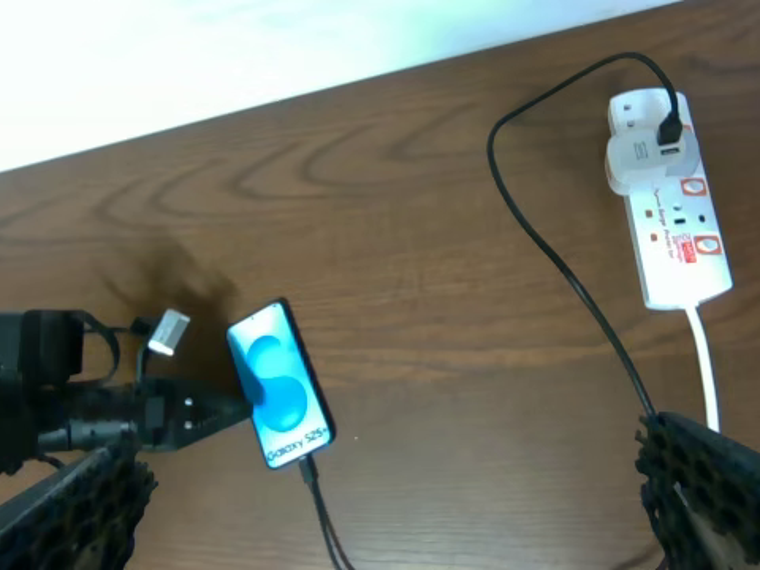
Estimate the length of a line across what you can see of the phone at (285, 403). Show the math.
Physical size ≈ 15.7 cm
Edge pixels: (252, 314), (304, 455)
Size in the image = √((304 - 252)² + (455 - 314)²) = 150 px
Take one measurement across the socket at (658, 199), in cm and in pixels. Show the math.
Physical size ≈ 6.9 cm
Edge pixels: (627, 208), (707, 185)
Size in the image = √((707 - 627)² + (208 - 185)²) = 83 px
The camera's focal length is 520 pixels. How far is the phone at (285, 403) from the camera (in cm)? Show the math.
Distance = focal length · physical size / size in the image = 520 · 15.7 / 150 = 54.4 cm
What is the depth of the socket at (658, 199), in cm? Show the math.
Distance = focal length · physical size / size in the image = 520 · 6.9 / 83 = 43.2 cm
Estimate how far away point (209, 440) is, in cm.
53.5
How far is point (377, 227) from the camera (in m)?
0.547
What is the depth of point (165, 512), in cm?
52.7
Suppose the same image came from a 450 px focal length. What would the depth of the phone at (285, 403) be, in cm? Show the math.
Distance = focal length · physical size / size in the image = 450 · 15.7 / 150 = 47.1 cm
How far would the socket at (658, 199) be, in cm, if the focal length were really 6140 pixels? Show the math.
Distance = focal length · physical size / size in the image = 6140 · 6.9 / 83 = 510.4 cm
